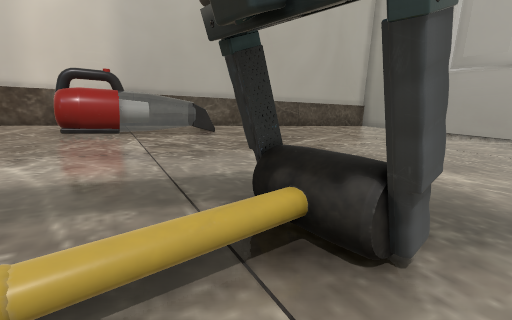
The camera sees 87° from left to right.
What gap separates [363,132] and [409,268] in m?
0.940

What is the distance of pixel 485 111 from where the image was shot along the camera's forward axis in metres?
0.958

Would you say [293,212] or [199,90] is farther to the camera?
[199,90]

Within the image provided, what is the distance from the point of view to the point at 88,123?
0.620 m

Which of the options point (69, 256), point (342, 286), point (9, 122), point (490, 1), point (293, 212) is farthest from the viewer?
point (490, 1)

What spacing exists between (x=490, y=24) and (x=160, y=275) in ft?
4.218

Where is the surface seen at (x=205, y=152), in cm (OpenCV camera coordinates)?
(-8.8, -1.3, 47.2)

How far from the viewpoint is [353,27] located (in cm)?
126.6

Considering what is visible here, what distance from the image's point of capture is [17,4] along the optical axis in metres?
0.699

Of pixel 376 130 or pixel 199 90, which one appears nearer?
pixel 199 90

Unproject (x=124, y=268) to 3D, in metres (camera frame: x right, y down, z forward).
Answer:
(-0.050, 0.041, 0.102)

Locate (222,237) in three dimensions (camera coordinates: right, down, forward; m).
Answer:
(-0.016, 0.037, 0.128)

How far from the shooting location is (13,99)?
72.4 centimetres

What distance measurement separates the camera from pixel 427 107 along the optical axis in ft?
0.352

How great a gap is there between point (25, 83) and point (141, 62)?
12.19 inches

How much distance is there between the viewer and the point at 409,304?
4.85 inches

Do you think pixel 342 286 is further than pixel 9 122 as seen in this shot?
No

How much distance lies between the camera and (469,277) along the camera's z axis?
14.6 centimetres

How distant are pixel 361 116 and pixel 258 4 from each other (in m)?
1.407

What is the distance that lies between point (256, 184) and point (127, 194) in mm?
127

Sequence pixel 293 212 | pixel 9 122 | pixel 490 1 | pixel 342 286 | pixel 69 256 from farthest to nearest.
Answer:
1. pixel 490 1
2. pixel 9 122
3. pixel 293 212
4. pixel 342 286
5. pixel 69 256

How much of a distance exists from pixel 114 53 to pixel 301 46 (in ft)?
2.365

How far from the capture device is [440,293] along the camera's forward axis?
5.18 inches
